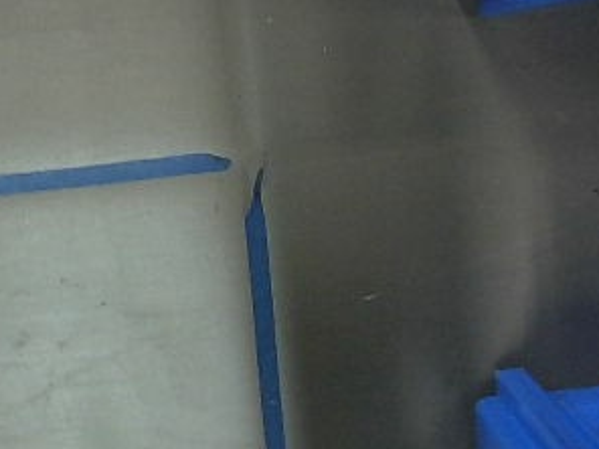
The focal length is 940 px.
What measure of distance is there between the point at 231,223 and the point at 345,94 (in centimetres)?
8.2

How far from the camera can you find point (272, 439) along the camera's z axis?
0.47 m

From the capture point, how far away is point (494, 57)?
0.44 m

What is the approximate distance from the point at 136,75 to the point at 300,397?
17.6 centimetres

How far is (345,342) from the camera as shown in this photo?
1.518 feet

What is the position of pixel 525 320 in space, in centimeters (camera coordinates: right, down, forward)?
(10.8, 4.6, 46.5)

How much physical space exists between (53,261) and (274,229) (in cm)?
10.9

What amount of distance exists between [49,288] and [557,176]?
0.818ft

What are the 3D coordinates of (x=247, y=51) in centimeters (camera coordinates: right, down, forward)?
(-2.4, -8.1, 43.7)

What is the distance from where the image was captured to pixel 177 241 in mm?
451

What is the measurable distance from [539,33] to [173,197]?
0.19 m

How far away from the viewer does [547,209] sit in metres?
0.46

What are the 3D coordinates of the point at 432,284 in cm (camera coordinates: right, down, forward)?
(6.3, 2.9, 46.0)

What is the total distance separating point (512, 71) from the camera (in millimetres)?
444

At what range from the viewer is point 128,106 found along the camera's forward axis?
439 millimetres

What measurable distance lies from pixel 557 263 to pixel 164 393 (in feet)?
0.66

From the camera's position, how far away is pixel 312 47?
1.436ft

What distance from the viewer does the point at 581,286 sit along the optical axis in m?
0.46
